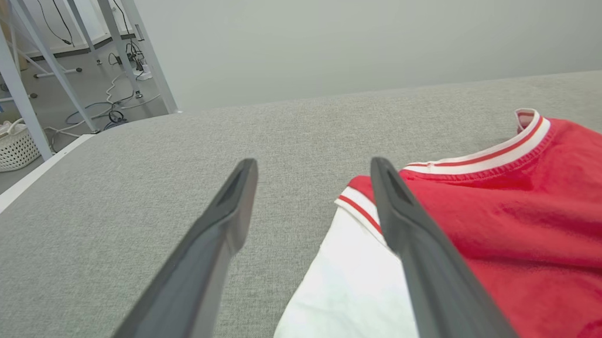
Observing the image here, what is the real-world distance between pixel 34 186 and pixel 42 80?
7.748 ft

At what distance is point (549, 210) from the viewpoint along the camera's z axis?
6.77 inches

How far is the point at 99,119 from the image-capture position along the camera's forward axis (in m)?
1.316

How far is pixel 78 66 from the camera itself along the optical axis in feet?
6.832

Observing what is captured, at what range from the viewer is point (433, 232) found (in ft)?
0.241

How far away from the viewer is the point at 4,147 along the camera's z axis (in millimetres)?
987

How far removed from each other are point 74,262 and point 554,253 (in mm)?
341

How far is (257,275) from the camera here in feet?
0.657

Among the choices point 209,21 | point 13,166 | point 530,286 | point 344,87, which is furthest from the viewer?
point 13,166

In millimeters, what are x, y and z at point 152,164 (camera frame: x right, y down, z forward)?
(-168, -5, 322)

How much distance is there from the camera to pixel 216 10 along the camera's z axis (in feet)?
1.821

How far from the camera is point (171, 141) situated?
1.188 feet

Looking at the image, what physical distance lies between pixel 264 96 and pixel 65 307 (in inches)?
21.78

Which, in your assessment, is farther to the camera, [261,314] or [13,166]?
[13,166]

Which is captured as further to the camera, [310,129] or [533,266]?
[310,129]

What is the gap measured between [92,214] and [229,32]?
1.502 ft

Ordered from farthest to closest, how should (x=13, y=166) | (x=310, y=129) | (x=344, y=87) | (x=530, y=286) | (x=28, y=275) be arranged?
1. (x=13, y=166)
2. (x=344, y=87)
3. (x=310, y=129)
4. (x=28, y=275)
5. (x=530, y=286)

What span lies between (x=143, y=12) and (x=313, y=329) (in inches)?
26.08

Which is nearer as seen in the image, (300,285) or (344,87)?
(300,285)

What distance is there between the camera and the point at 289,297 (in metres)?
0.187

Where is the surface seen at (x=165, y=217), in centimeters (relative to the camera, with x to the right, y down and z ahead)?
(-11.9, 4.3, 25.3)

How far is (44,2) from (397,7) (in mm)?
2404

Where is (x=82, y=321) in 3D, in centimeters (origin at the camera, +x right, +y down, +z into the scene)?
(-14.6, 10.3, 19.2)
